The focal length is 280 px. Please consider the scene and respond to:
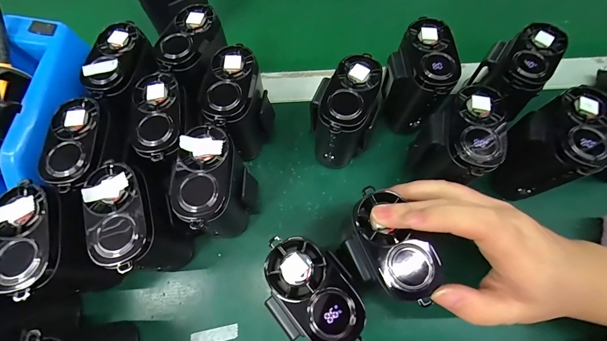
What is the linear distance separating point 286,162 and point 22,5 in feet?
3.842

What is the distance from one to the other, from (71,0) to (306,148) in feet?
3.812

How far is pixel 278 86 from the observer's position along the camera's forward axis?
0.313m

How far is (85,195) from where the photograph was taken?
176mm

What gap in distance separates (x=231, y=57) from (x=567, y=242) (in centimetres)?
27.2

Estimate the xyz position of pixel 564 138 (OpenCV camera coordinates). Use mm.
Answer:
(185, -23, 198)

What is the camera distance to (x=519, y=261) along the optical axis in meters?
0.146

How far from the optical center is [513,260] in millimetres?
146

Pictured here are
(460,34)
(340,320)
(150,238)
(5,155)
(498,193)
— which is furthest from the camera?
(460,34)

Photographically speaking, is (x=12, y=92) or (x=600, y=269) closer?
(x=600, y=269)

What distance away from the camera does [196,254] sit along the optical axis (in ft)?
0.809

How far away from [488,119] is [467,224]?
10.8 centimetres

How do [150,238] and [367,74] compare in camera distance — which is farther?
[367,74]

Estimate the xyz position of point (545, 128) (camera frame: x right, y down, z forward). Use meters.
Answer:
(0.183, -0.032, 0.212)

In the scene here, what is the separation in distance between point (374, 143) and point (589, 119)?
0.526 feet

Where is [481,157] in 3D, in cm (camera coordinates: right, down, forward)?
(12.2, -0.9, 19.1)

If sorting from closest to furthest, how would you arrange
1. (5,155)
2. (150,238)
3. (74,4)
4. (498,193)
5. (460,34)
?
1. (150,238)
2. (5,155)
3. (498,193)
4. (460,34)
5. (74,4)

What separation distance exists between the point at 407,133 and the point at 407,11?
0.416 m

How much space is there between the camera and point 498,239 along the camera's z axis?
5.50 inches

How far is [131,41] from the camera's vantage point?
0.230m

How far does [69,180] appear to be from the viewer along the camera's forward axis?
192 millimetres

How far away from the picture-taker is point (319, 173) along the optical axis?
0.273 meters
